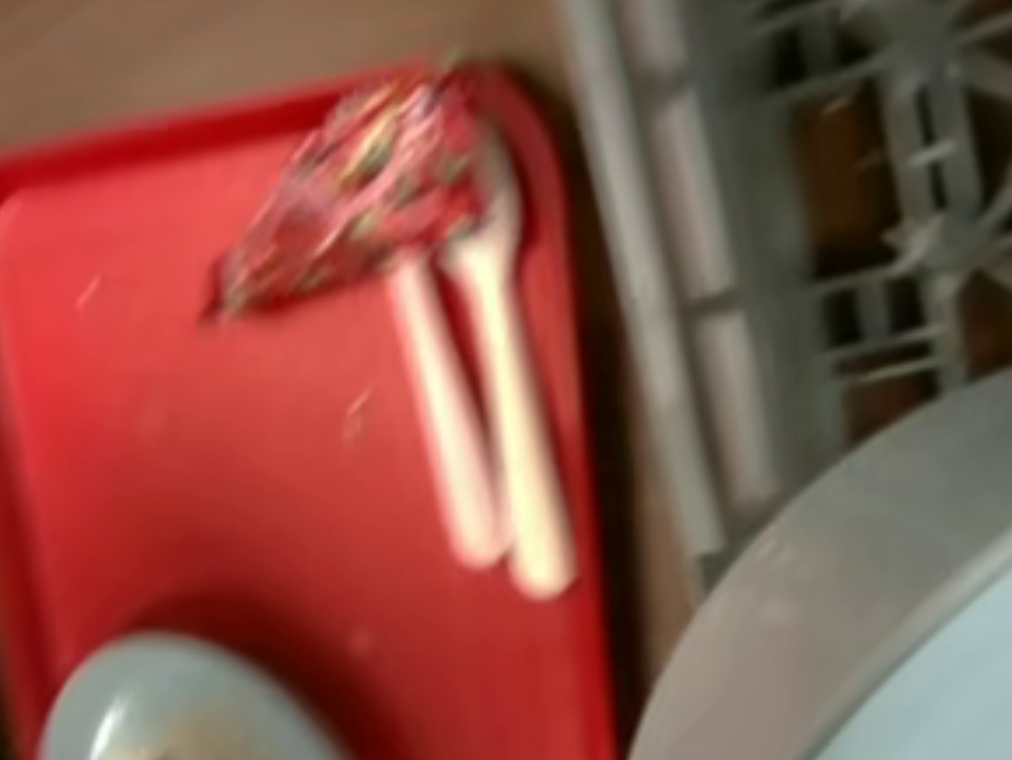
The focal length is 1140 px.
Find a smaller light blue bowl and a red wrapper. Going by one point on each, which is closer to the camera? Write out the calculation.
Smaller light blue bowl: at (152, 681), depth ≈ 46.9 cm
Red wrapper: at (379, 197), depth ≈ 36.8 cm
Comparison: 36.8 < 46.9
Closer to the camera: red wrapper
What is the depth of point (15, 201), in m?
0.459
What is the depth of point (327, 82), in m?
0.387
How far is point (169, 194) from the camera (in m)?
0.424
